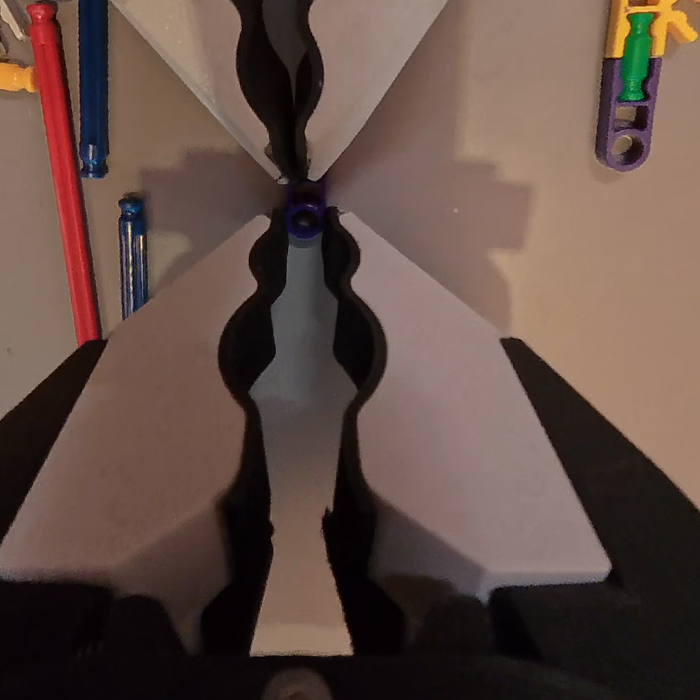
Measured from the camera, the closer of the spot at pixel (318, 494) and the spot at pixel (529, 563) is the spot at pixel (529, 563).
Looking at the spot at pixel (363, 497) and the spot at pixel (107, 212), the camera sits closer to the spot at pixel (363, 497).
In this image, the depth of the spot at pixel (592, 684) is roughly 5.7 cm.
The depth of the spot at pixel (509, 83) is 13.7 cm.
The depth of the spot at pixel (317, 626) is 20.4 cm.
